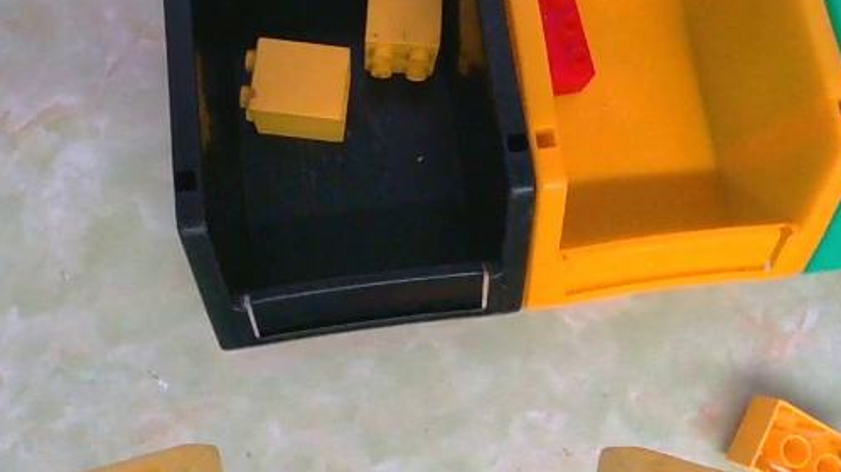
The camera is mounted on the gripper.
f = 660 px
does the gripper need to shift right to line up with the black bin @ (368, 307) no
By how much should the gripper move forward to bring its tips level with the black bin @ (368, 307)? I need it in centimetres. 14.1 centimetres
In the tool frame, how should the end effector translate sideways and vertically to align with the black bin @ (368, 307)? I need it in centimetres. left: 1.7 centimetres, then down: 7.9 centimetres
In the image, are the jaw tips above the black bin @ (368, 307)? no
